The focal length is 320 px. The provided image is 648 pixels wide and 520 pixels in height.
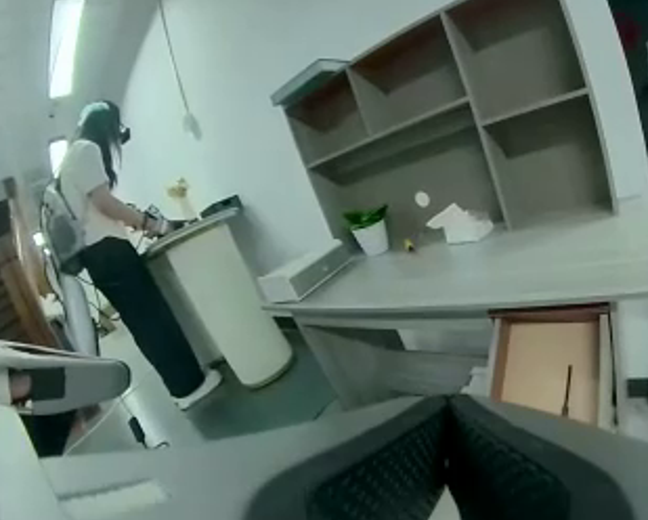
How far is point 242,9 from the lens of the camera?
1241 millimetres

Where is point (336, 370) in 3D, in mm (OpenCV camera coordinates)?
(29, 373, 1092)

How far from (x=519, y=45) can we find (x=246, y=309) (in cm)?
147.7

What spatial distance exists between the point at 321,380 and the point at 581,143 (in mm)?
1266

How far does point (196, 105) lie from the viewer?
182.6cm

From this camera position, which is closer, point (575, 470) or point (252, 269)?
point (575, 470)

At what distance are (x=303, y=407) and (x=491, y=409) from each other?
1.254m

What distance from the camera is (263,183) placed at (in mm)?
1590

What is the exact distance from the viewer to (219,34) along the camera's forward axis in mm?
1430

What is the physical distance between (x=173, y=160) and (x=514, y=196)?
7.539 ft

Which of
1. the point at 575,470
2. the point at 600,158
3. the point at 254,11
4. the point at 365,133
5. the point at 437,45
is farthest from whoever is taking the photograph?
the point at 254,11

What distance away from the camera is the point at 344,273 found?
992 mm

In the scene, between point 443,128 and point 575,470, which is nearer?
point 575,470

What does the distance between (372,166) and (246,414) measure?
114.0cm

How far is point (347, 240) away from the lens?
1.204 meters

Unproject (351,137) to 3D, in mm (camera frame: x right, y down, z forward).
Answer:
(78, -428, 1091)

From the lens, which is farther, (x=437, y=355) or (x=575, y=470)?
(x=437, y=355)

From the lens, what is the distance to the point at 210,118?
174.6 cm

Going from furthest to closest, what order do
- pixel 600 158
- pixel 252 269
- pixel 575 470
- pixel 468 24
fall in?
pixel 252 269 > pixel 468 24 > pixel 600 158 > pixel 575 470

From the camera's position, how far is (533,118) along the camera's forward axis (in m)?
0.632

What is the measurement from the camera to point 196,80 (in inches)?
68.18

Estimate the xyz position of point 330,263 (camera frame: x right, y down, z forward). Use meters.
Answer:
(0.018, 0.010, 1.017)

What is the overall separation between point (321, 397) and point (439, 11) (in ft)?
4.250
